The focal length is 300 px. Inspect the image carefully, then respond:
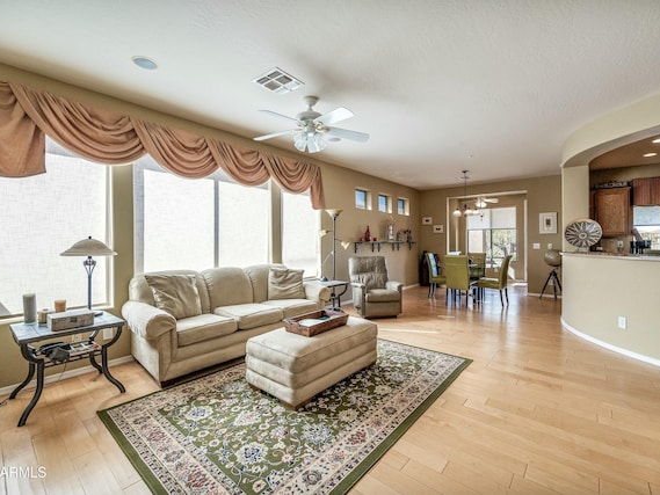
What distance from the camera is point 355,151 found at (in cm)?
503

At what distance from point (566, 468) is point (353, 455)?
1.20 m

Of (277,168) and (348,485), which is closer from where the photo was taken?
(348,485)

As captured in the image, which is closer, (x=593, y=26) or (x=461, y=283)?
(x=593, y=26)

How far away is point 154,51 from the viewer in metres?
2.36

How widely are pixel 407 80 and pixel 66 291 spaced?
384cm

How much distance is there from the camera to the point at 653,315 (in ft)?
10.3

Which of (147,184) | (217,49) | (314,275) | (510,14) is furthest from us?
(314,275)

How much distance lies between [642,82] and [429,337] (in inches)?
134

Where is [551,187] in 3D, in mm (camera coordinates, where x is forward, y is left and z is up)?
(6952, -5142, 1401)

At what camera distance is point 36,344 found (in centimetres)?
285

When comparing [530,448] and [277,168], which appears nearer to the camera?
[530,448]

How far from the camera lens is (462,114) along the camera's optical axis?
11.6ft

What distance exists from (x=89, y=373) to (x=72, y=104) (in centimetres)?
257

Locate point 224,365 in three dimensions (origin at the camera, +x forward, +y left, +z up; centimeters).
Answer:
(322, 112, -125)

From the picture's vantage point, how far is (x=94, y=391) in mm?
2668

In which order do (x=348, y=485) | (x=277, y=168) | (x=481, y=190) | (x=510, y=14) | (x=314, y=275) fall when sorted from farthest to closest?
1. (x=481, y=190)
2. (x=314, y=275)
3. (x=277, y=168)
4. (x=510, y=14)
5. (x=348, y=485)

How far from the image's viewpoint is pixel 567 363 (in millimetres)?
3151

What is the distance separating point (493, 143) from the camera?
15.0 feet

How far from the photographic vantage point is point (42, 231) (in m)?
2.85

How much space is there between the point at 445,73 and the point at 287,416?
3113 millimetres

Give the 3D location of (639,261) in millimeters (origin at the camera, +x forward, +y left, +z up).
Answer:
(3312, -3438, -153)

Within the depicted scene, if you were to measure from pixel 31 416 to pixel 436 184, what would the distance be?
327 inches
